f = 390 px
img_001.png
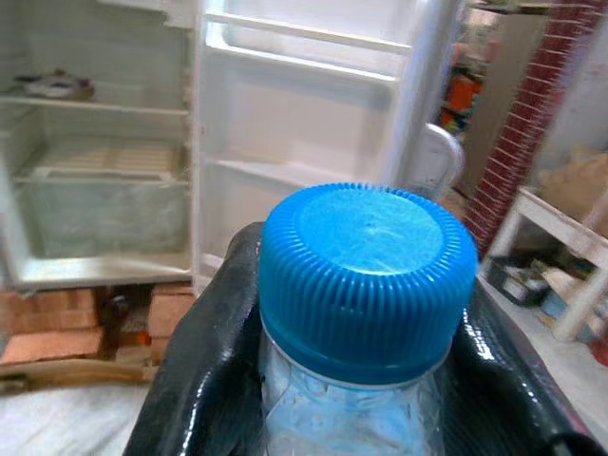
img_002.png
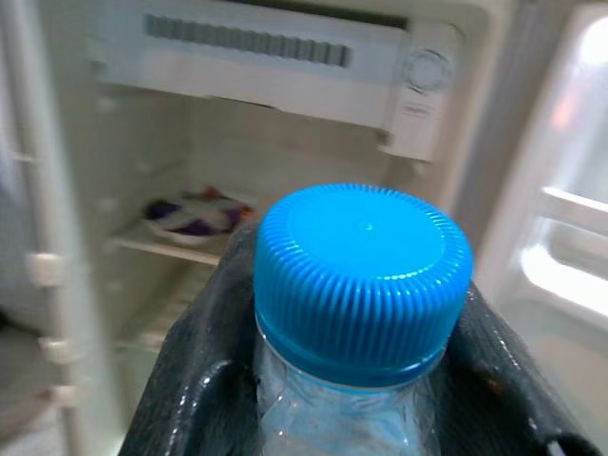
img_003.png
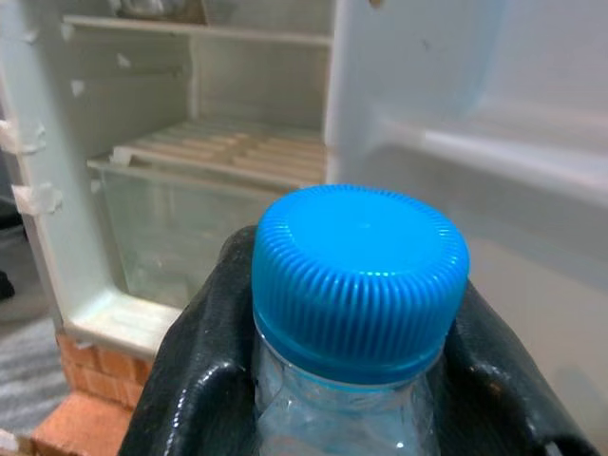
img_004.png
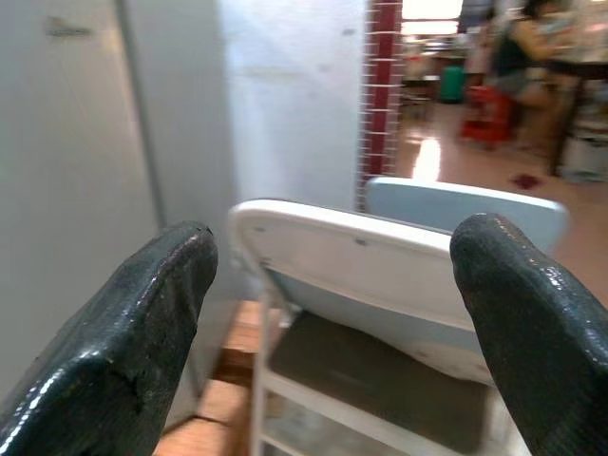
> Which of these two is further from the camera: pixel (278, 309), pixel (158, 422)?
pixel (278, 309)
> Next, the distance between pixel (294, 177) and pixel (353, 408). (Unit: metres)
0.554
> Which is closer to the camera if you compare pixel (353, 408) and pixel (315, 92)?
pixel (353, 408)
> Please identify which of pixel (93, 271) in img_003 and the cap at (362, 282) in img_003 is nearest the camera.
cap at (362, 282) in img_003
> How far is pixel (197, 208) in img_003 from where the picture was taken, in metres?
0.505
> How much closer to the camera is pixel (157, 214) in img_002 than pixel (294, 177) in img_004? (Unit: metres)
0.417
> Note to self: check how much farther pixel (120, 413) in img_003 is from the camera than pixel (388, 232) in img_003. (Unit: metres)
0.570
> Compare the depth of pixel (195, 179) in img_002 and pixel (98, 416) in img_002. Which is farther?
pixel (195, 179) in img_002
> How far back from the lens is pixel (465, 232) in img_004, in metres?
0.095
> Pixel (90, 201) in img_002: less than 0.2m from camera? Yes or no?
no
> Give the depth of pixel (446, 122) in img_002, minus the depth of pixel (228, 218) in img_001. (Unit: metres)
-0.430
